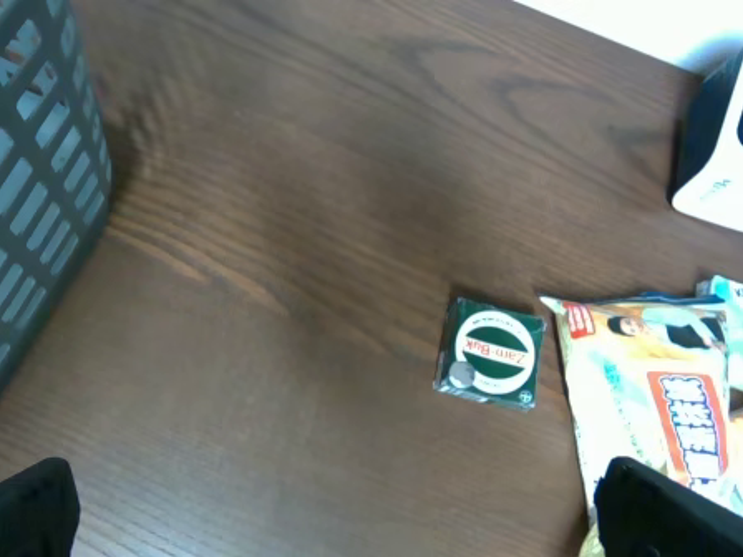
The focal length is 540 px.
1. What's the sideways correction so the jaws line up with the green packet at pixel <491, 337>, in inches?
Probably 4.2 inches right.
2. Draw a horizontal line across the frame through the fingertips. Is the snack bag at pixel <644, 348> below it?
No.
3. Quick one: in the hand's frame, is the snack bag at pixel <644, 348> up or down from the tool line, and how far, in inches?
You'd move 4.1 inches down.
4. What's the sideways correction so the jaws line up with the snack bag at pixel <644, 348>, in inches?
Probably 7.8 inches right.
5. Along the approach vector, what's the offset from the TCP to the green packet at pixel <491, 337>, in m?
The green packet at pixel <491, 337>: 0.240 meters.
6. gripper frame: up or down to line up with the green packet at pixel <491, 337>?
The gripper should go down.
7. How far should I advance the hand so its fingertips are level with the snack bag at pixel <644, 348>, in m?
0.220 meters more.
